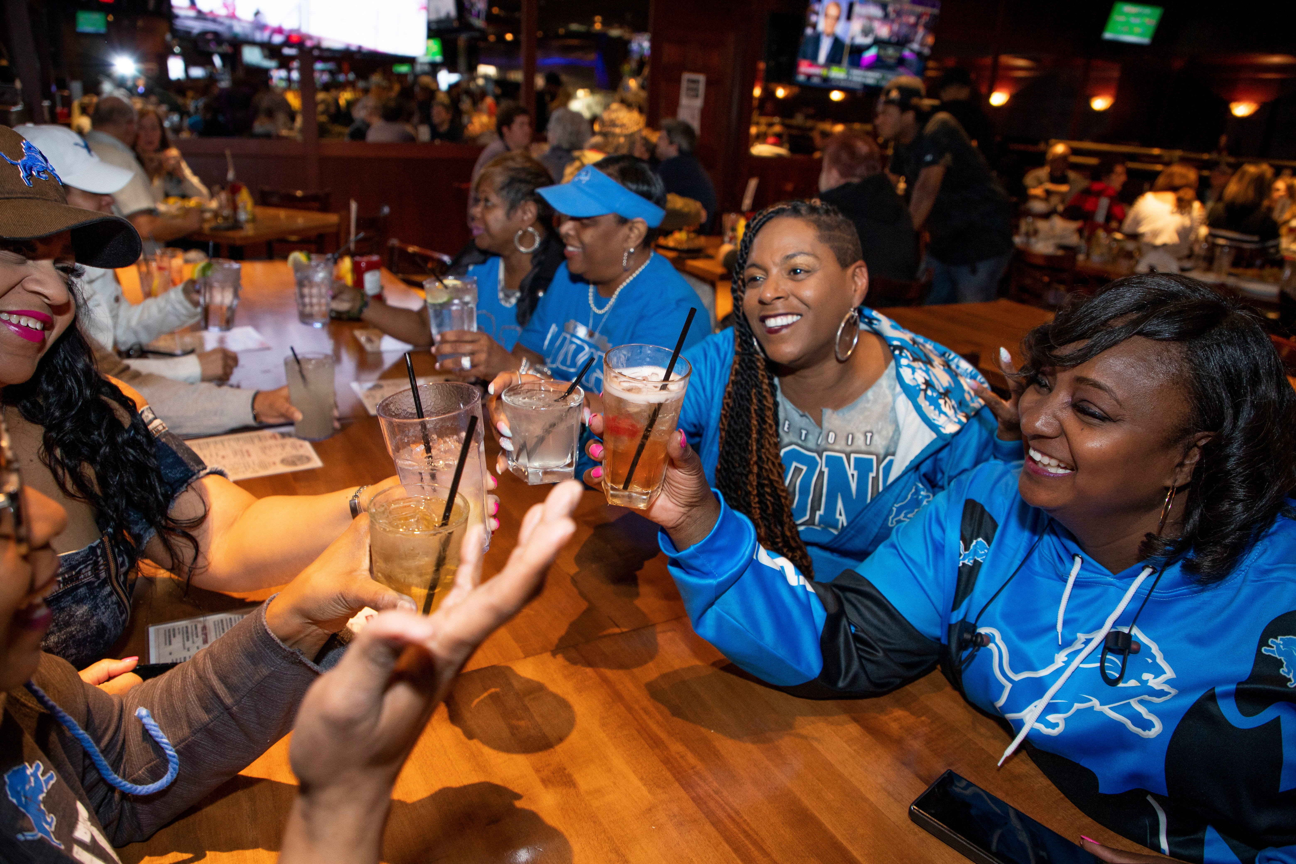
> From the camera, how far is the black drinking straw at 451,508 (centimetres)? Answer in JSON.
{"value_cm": 68.8}
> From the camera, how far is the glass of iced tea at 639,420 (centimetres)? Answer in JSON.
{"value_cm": 84.0}
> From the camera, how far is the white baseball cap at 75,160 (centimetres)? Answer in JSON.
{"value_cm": 150.7}
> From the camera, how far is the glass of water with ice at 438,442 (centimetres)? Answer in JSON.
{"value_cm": 83.5}
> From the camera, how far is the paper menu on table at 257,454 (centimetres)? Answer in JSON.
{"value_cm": 127.5}
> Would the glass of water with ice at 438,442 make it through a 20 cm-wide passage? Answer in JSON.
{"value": true}
